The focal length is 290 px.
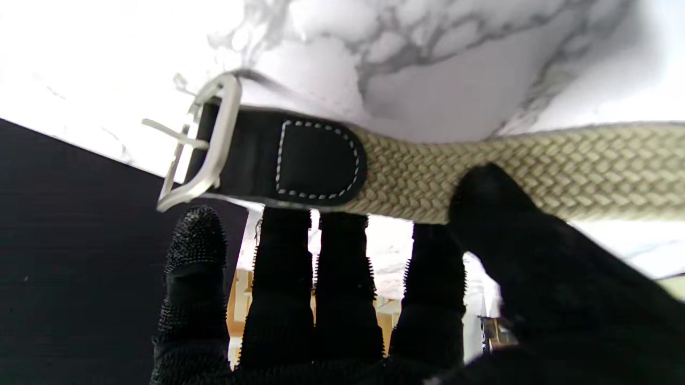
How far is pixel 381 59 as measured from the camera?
0.083 m

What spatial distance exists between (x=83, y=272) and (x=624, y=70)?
0.733ft

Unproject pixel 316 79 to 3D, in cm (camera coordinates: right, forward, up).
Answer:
(-0.6, 9.3, 3.7)

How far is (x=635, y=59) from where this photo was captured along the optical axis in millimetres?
74

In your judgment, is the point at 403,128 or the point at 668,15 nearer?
the point at 668,15

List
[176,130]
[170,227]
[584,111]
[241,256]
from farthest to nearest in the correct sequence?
1. [241,256]
2. [170,227]
3. [176,130]
4. [584,111]

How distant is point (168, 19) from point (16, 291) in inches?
5.45

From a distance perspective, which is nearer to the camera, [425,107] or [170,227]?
[425,107]

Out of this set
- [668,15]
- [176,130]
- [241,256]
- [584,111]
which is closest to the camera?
[668,15]

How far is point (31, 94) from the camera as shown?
113mm

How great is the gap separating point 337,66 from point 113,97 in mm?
89

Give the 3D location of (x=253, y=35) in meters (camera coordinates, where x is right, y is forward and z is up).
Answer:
(-0.022, 0.080, 0.044)

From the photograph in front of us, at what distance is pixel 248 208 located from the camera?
8.26 inches

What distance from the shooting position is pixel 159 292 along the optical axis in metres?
0.161

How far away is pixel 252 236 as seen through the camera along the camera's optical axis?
0.285 m

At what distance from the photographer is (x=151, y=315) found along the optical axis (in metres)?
0.156

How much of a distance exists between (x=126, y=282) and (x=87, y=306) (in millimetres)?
18

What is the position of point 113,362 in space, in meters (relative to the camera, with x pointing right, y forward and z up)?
(-0.109, 0.142, -0.082)

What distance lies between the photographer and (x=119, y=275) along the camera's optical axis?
151 millimetres

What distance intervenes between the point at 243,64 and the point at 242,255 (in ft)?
1.066

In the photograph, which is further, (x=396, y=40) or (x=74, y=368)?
(x=74, y=368)

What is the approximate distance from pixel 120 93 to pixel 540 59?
13.9cm

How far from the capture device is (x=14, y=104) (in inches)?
4.71
